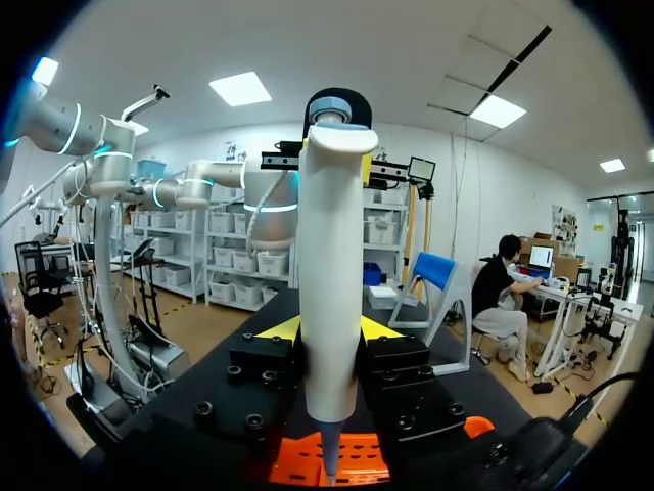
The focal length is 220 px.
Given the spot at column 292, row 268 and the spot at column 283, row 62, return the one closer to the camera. spot at column 283, row 62
